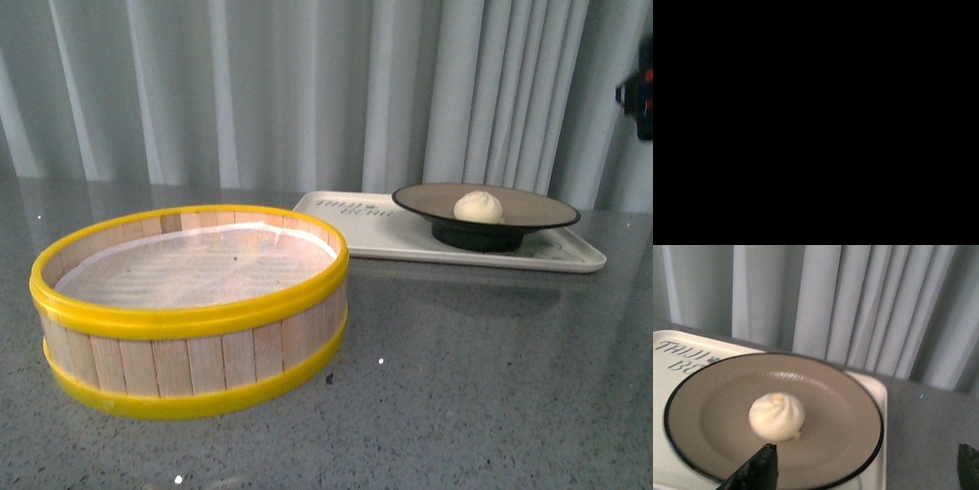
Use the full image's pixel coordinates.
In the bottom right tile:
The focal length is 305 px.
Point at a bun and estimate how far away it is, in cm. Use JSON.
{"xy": [777, 415], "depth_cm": 30.9}
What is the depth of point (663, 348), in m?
0.49
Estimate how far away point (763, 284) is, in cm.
47.7
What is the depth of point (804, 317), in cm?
49.1
